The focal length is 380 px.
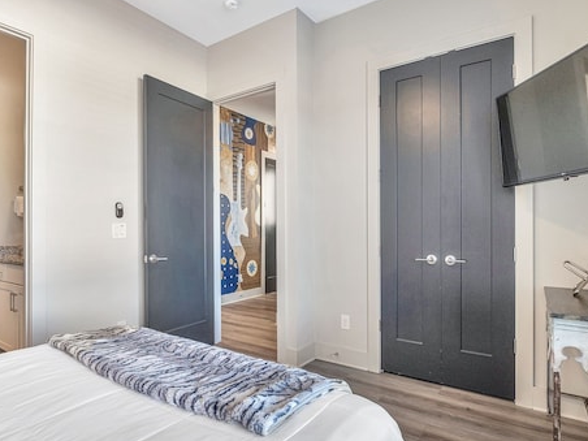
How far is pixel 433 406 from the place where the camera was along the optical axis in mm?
2478

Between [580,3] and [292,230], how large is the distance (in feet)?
7.54

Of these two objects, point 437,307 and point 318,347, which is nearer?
point 437,307

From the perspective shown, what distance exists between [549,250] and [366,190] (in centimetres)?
125

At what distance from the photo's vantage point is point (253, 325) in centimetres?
434

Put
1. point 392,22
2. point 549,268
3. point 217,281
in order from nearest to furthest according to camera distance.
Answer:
point 549,268 → point 392,22 → point 217,281

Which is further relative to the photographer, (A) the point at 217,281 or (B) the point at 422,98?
(A) the point at 217,281

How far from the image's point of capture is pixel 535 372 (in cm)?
248

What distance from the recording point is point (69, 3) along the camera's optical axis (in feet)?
8.39

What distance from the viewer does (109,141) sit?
111 inches

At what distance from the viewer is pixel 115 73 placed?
285 centimetres

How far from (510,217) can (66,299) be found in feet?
9.90

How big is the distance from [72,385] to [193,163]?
243 cm

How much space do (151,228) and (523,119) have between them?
2646mm

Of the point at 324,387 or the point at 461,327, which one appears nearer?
the point at 324,387

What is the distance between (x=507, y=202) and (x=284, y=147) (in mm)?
1657

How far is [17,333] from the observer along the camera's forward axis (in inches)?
109

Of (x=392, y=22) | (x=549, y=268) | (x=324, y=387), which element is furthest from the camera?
(x=392, y=22)

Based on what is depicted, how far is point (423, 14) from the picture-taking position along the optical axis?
2.89 meters

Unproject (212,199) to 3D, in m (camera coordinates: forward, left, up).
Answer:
(3.67, 0.81, 0.20)

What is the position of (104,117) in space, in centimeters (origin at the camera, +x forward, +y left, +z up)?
(278, 145, 78)

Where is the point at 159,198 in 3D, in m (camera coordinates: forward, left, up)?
(3.08, 1.13, 0.18)

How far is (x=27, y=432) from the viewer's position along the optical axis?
969 millimetres
